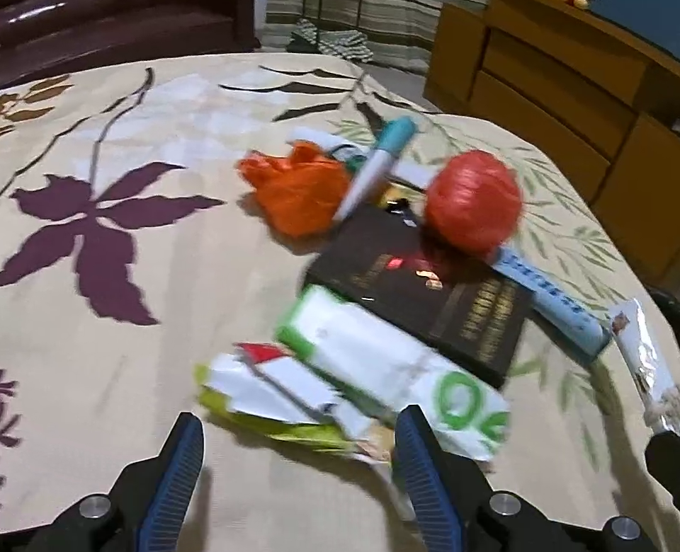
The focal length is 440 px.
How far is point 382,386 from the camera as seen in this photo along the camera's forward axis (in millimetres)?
134

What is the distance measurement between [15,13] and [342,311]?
2.085 metres

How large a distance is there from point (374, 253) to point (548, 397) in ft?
0.317

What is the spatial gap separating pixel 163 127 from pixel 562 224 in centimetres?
27.2

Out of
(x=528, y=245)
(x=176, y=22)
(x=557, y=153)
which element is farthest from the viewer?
(x=176, y=22)

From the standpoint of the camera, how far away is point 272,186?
0.200 metres

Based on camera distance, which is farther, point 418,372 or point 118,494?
point 418,372

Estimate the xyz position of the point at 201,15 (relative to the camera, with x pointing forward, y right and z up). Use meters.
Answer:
(1.547, -0.554, 1.130)

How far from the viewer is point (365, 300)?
158 millimetres

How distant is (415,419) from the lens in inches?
4.20

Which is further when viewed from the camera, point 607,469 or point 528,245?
point 528,245

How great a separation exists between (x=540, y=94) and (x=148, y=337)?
1.540 metres

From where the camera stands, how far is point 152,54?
4.630 ft

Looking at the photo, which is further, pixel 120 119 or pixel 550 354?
pixel 120 119

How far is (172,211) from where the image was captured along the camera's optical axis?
0.208m

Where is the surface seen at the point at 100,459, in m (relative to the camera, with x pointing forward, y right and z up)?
(0.120, -0.080, -0.061)

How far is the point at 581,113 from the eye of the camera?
46.40 inches

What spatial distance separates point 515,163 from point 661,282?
1.138 m

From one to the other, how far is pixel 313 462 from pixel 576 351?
0.135m

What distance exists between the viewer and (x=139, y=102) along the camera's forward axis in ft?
1.064

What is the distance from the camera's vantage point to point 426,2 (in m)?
1.851

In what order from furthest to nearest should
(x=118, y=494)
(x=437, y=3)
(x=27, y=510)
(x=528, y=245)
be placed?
(x=437, y=3)
(x=528, y=245)
(x=27, y=510)
(x=118, y=494)

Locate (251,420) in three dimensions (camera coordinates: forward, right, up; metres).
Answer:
(0.132, -0.028, -0.046)
